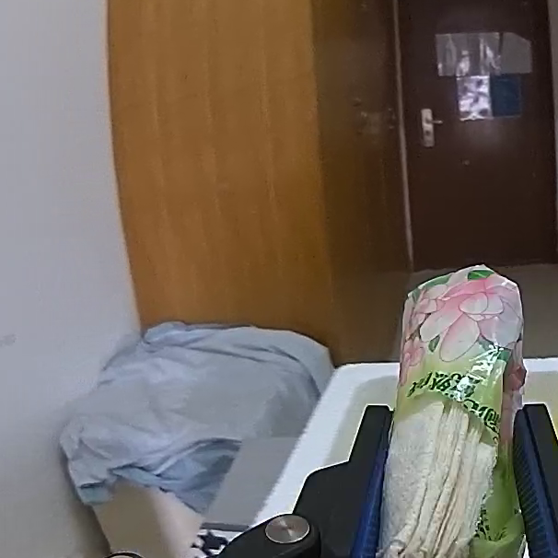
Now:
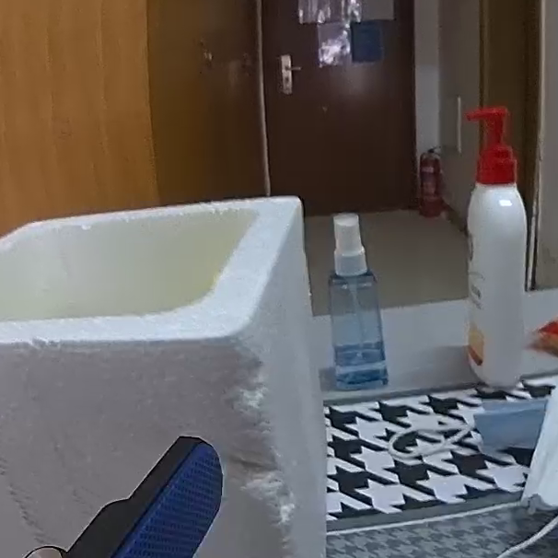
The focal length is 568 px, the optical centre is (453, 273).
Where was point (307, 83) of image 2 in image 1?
[448, 136]
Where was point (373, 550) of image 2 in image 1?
out of view
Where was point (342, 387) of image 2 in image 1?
out of view
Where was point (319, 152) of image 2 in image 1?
[460, 204]
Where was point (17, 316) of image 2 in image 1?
hidden
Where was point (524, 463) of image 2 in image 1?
out of view
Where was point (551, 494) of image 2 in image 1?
out of view
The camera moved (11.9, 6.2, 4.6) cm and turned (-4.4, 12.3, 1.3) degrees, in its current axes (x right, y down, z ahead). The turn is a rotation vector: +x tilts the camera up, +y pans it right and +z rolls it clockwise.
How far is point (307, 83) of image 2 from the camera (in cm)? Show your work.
Same point in image 1: (448, 136)
Lens distortion: too large to triangulate
Depth by eye ≈ 354.8 cm
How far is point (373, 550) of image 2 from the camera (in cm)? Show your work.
Same point in image 1: out of view, so can't triangulate
Depth by eye ≈ 26.6 cm
